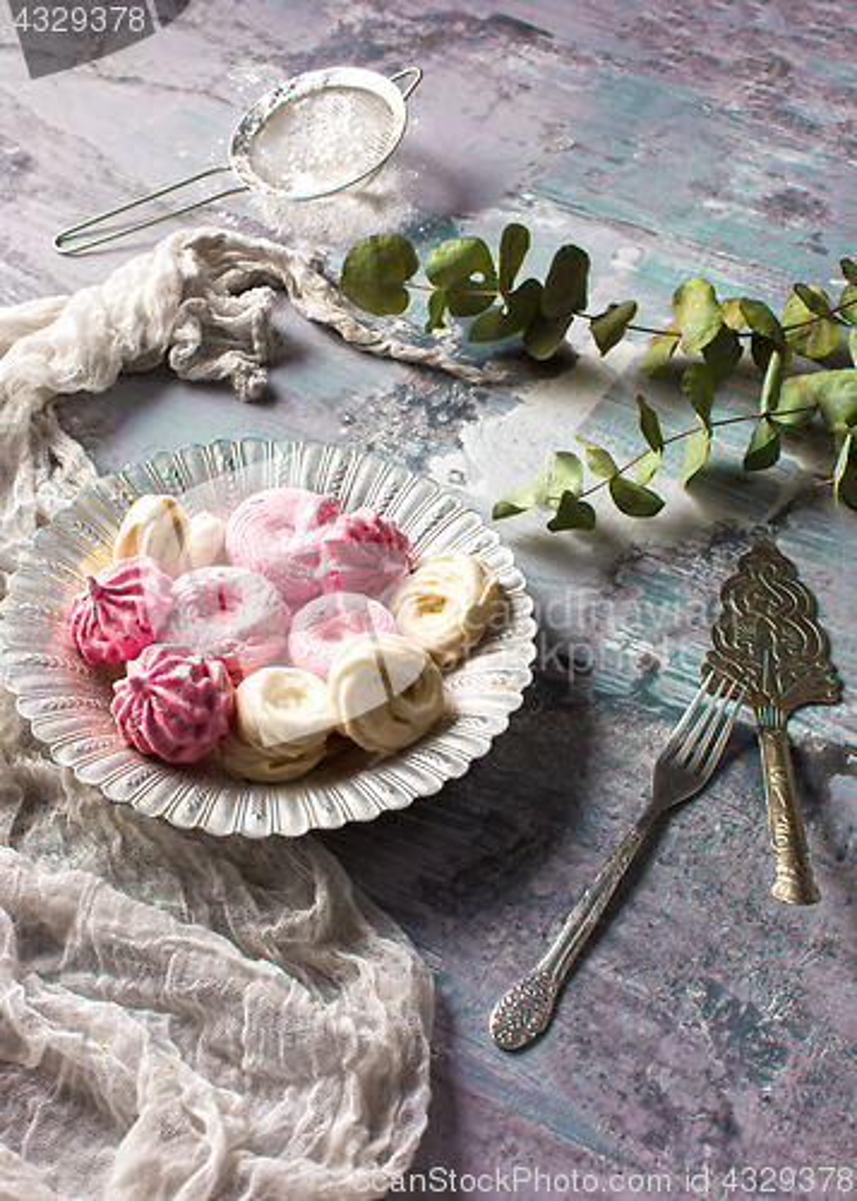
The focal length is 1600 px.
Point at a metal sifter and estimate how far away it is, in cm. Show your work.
Position in the image: (294, 145)
Edge pixels: (58, 251), (418, 82)
Size in pixels = √((418 - 58)² + (251 - 82)²) = 398 px
True size ≈ 21.0 cm
Distance from the camera = focal length × true size / size in pixels = 1600 × 21.0 / 398 = 84.4 cm
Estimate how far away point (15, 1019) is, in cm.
52.8
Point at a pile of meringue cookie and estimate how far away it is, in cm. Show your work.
Position in the image: (277, 632)
Edge pixels: (75, 632), (498, 613)
Size in pixels = √((498 - 75)² + (632 - 613)²) = 423 px
True size ≈ 15.5 cm
Distance from the camera = focal length × true size / size in pixels = 1600 × 15.5 / 423 = 58.6 cm
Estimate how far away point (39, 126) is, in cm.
87.9
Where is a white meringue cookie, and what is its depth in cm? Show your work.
Position in the image: (279, 726)
Edge pixels: (238, 777), (315, 676)
Size in pixels = √((315 - 238)² + (777 - 676)²) = 127 px
True size ≈ 4.5 cm
Distance from the camera = focal length × true size / size in pixels = 1600 × 4.5 / 127 = 56.7 cm
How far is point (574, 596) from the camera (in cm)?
66.2
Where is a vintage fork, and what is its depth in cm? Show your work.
Position in the image: (582, 921)
Edge pixels: (500, 1046), (735, 685)
Size in pixels = √((735 - 500)² + (1046 - 685)²) = 431 px
True size ≈ 15.9 cm
Distance from the camera = focal length × true size / size in pixels = 1600 × 15.9 / 431 = 59.0 cm
